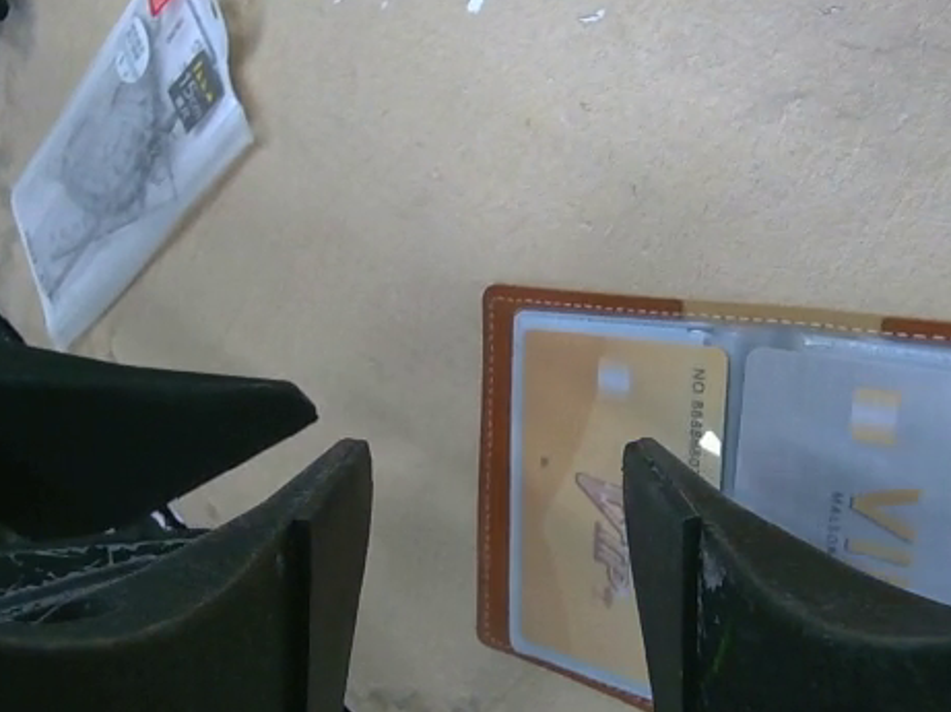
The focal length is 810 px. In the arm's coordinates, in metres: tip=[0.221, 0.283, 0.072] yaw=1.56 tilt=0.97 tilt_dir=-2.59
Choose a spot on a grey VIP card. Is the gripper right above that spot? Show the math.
Grey VIP card: at (898, 469)
Where the gripper would land: (650, 409)
Offset right in the picture ≈ 0.057 m
Offset up in the picture ≈ -0.005 m
Picture right, in the arm's axes = (cos(yaw), sin(yaw)) = (cos(1.56), sin(1.56)) = (0.011, 1.000)
Picture up, in the arm's axes = (-sin(yaw), cos(yaw)) = (-1.000, 0.011)
Move = offset right × picture right + offset up × picture up = 0.057 × (0.011, 1.000) + (-0.005) × (-1.000, 0.011) = (0.006, 0.057) m
Goal = tip + move = (0.221, 0.283) + (0.006, 0.057) = (0.227, 0.340) m
Distance to move = √(0.006² + 0.057²) = 0.057 m
Lined up (within 0.02 m)? 0.057 ≥ 0.02, so no
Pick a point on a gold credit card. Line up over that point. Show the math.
Gold credit card: at (601, 386)
Where the gripper would land: (650, 409)
Offset right in the picture ≈ -0.014 m
Offset up in the picture ≈ 0.005 m
Picture right, in the arm's axes = (cos(yaw), sin(yaw)) = (cos(1.56), sin(1.56)) = (0.011, 1.000)
Picture up, in the arm's axes = (-sin(yaw), cos(yaw)) = (-1.000, 0.011)
Move = offset right × picture right + offset up × picture up = -0.014 × (0.011, 1.000) + 0.005 × (-1.000, 0.011) = (-0.005, -0.014) m
Goal = tip + move = (0.221, 0.283) + (-0.005, -0.014) = (0.216, 0.269) m
Distance to move = √((-0.005)² + (-0.014)²) = 0.015 m
Lined up to begin with (within 0.02 m)? 0.015 < 0.02, so yes
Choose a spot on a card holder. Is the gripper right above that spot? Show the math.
Card holder: at (898, 419)
Where the gripper would land: (650, 409)
Offset right in the picture ≈ 0.056 m
Offset up in the picture ≈ 0.005 m
Picture right, in the arm's axes = (cos(yaw), sin(yaw)) = (cos(1.56), sin(1.56)) = (0.011, 1.000)
Picture up, in the arm's axes = (-sin(yaw), cos(yaw)) = (-1.000, 0.011)
Move = offset right × picture right + offset up × picture up = 0.056 × (0.011, 1.000) + 0.005 × (-1.000, 0.011) = (-0.004, 0.056) m
Goal = tip + move = (0.221, 0.283) + (-0.004, 0.056) = (0.217, 0.339) m
Distance to move = √((-0.004)² + 0.056²) = 0.056 m
Lined up (within 0.02 m)? 0.056 ≥ 0.02, so no
